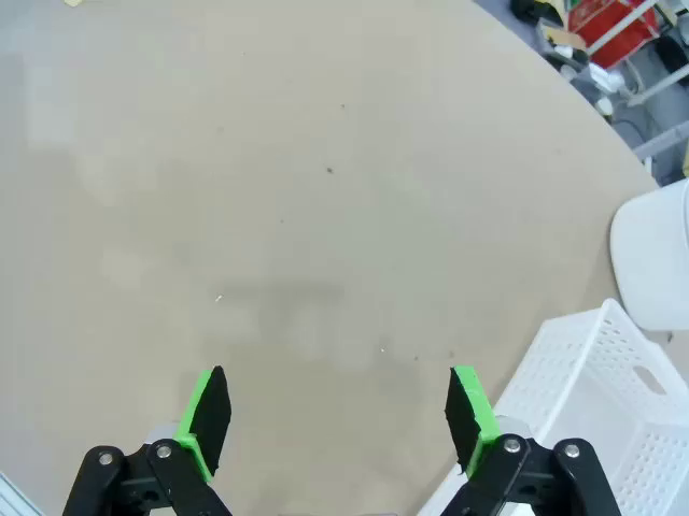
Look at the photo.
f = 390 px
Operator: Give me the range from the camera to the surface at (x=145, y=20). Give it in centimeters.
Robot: It's about 25.2 cm away.
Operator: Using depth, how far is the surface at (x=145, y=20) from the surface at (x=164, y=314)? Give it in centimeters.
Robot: My estimate is 24.3 cm.
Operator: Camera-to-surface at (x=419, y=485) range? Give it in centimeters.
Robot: 24.6 cm.
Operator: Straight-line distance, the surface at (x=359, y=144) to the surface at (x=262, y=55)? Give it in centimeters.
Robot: Best guess: 10.5 cm.
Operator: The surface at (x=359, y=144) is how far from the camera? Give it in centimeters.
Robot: I'd estimate 27.0 cm.
